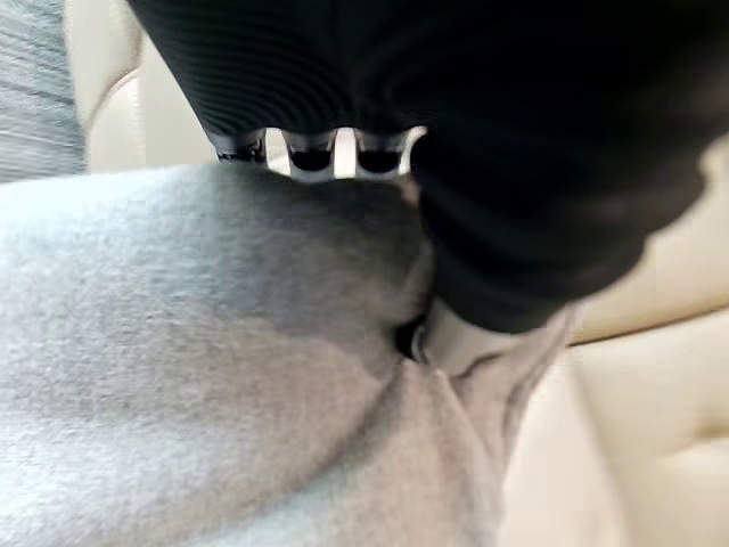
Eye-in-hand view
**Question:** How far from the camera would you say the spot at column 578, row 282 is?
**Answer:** 2.4in

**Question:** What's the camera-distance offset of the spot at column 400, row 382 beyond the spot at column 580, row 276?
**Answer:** 1.8in

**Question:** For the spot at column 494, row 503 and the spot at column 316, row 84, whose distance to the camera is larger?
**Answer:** The spot at column 494, row 503

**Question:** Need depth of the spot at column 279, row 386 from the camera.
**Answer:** 3.6in

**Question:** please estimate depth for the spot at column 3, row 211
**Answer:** 3.4in

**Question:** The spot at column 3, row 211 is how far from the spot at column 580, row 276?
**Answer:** 5.1in

